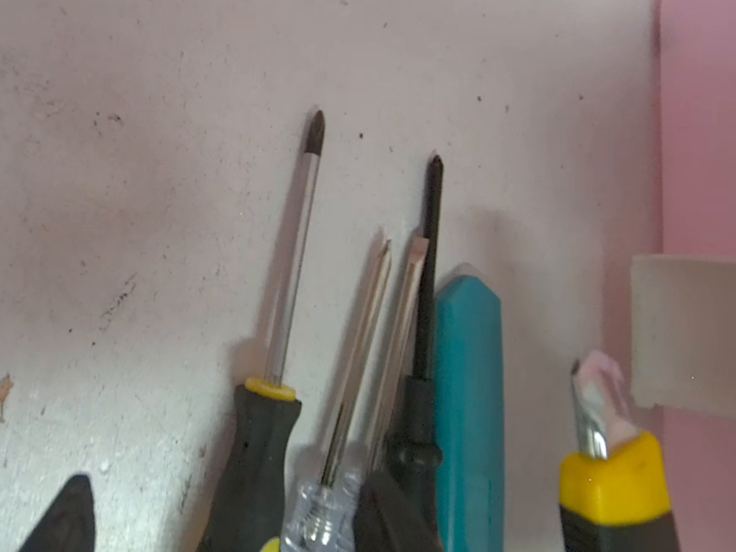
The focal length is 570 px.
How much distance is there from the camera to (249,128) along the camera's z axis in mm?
156

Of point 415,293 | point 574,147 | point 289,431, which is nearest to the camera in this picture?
point 289,431

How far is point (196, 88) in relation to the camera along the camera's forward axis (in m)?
0.146

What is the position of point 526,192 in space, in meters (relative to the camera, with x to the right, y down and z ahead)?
(0.053, -0.029, 0.218)

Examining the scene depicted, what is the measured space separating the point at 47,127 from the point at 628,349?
225mm

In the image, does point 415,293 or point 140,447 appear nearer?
point 140,447

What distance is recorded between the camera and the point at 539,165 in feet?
0.724

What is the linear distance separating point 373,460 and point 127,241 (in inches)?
3.94

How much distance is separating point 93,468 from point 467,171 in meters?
0.144

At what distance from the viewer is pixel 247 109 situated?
15.5 cm

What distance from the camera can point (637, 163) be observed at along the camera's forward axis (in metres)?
0.249

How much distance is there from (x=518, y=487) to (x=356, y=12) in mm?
164

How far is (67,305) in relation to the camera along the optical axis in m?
0.134

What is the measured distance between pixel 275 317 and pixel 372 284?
0.112ft

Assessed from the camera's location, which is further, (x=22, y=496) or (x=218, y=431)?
(x=218, y=431)

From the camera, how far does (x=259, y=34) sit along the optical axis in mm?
154

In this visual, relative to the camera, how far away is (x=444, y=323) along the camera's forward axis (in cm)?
19.7

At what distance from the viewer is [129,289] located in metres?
0.142

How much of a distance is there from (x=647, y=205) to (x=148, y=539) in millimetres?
214

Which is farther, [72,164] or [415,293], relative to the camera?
[415,293]

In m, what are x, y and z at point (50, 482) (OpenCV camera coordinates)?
(-0.081, 0.050, 0.137)

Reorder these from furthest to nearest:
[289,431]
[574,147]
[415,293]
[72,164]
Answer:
[574,147]
[415,293]
[289,431]
[72,164]

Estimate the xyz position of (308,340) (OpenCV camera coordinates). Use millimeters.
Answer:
(-19, 18, 175)
